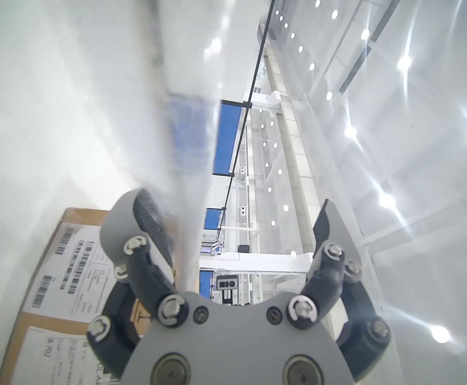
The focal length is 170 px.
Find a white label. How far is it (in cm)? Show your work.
Pixel: (75, 280)
Edges: (57, 318), (99, 228)
Apparent size = √((99 − 57)² + (318 − 228)²) = 99 px
Actual size ≈ 9.6 cm
Depth = focal length × actual size ÷ apparent size = 170 × 9.6 ÷ 99 = 16.5 cm
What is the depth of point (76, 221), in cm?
20.5
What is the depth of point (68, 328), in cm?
15.2
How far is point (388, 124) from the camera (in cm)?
583.1
